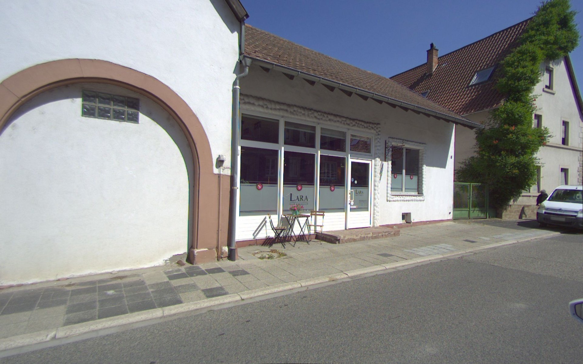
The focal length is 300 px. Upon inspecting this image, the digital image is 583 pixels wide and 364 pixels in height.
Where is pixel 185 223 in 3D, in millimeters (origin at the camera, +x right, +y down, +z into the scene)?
(-2034, 704, 5628)

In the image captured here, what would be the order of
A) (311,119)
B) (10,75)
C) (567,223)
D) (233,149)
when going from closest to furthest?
(10,75)
(233,149)
(311,119)
(567,223)

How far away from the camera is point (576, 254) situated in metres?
6.96

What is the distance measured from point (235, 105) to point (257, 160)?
12750 mm

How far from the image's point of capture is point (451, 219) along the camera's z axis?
12.7 meters

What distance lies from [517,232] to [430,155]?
154 inches

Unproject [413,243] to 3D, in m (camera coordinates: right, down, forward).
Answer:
(3.11, 1.48, 7.74)

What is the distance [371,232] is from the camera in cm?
863

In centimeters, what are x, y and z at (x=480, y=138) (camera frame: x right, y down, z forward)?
(934, -220, 1492)

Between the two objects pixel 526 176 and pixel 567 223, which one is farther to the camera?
pixel 526 176

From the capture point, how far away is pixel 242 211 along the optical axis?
7.21m

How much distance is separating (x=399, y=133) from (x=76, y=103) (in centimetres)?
950

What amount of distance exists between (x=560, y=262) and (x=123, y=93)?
29.6ft

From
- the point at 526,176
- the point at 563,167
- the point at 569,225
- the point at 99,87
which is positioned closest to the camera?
the point at 99,87

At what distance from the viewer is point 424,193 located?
11917 millimetres

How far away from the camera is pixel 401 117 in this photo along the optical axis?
10.9m

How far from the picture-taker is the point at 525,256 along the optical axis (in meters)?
6.74

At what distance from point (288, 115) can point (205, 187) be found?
327cm

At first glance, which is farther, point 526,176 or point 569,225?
point 526,176

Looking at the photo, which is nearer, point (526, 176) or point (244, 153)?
point (526, 176)

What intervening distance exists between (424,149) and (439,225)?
2899 millimetres

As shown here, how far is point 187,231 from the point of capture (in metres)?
5.63

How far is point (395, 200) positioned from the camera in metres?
10.7
